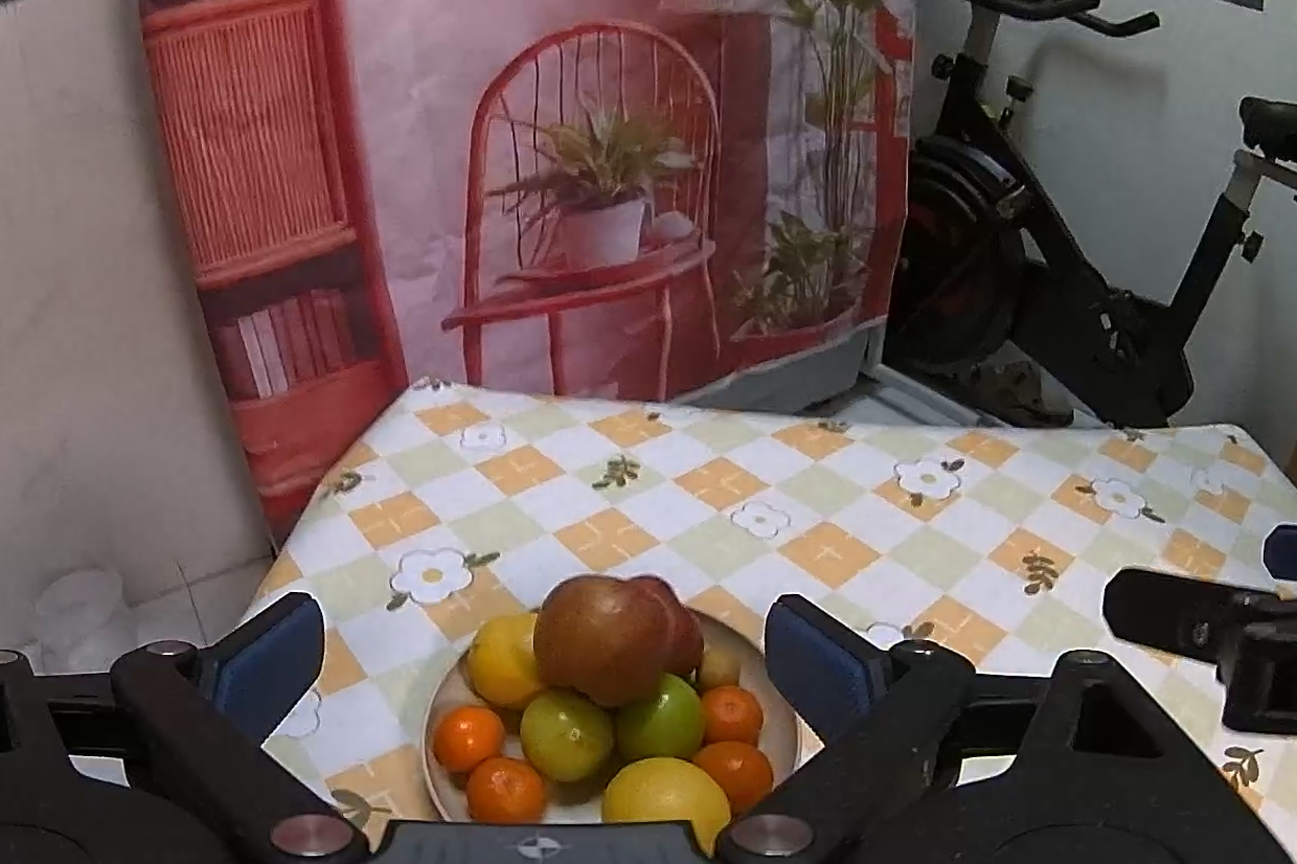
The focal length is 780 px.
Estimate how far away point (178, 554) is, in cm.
120.5
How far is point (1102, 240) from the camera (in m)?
1.293
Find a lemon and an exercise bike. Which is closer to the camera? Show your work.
Lemon: pixel (501, 664), depth ≈ 38.4 cm
Exercise bike: pixel (972, 291), depth ≈ 137.5 cm
Depths: 38.4 < 137.5
Answer: lemon
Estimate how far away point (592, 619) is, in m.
0.340
